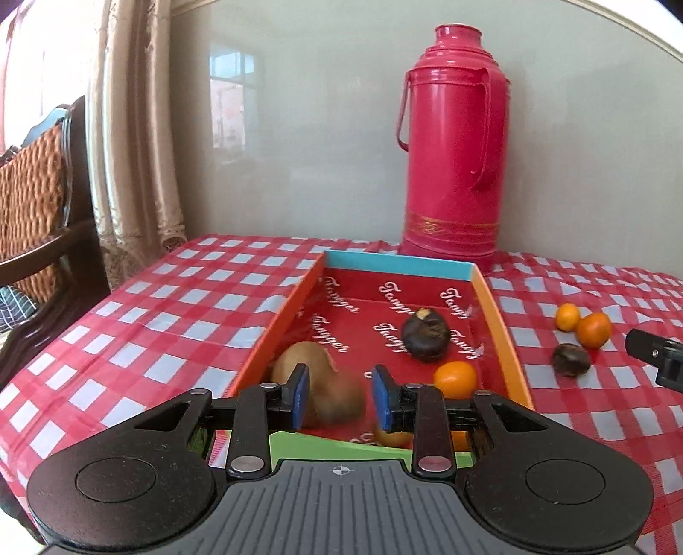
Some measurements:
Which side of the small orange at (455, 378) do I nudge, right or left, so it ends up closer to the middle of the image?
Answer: right
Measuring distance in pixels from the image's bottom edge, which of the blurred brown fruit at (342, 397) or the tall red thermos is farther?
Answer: the tall red thermos
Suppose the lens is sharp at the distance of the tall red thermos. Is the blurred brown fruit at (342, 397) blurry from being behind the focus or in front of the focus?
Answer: in front of the focus
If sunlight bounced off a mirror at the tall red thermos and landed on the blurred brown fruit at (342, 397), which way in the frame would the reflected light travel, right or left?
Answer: left
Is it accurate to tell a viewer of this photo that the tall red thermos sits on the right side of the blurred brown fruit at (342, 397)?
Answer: yes
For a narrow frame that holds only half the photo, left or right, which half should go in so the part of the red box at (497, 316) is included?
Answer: right
